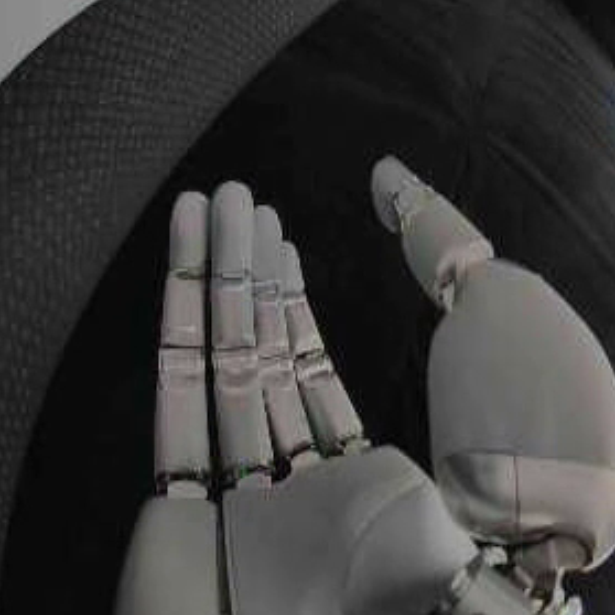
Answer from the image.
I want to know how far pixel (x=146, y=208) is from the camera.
roughly 27.5 cm
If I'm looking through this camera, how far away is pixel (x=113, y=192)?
roughly 21.5 cm
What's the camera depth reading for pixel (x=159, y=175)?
roughly 26.7 cm
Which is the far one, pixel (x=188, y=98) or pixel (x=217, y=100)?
pixel (x=217, y=100)
